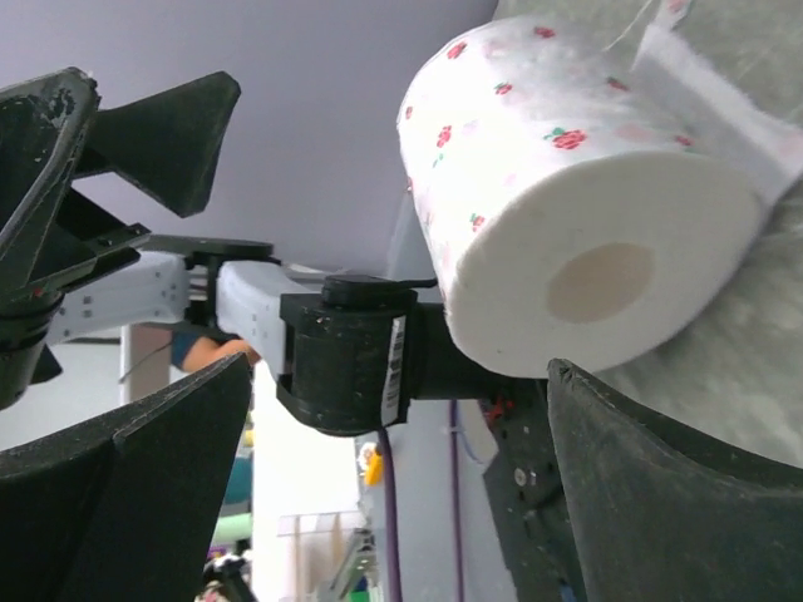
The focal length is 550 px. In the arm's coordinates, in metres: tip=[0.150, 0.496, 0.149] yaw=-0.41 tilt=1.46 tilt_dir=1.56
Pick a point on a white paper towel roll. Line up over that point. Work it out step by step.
White paper towel roll: at (592, 225)
Spot straight below the gripper: (774, 384)
Error right in the picture ≈ 0.007 m (measured parallel to the ground, though from here the point appears left of the landing spot)
Error up in the picture ≈ 0.046 m
Picture right, in the arm's axes = (cos(yaw), sin(yaw)) = (cos(-0.41), sin(-0.41)) = (0.917, -0.399)
Picture up, in the arm's axes = (-sin(yaw), cos(yaw)) = (0.399, 0.917)
Move = error right × picture right + error up × picture up = 0.007 × (0.917, -0.399) + 0.046 × (0.399, 0.917) = (0.025, 0.039) m
Target = tip + move = (0.150, 0.496) + (0.025, 0.039) = (0.175, 0.535) m
Length of the move = √(0.025² + 0.039²) = 0.046 m
Already lined up (within 0.02 m)? 0.046 ≥ 0.02, so no
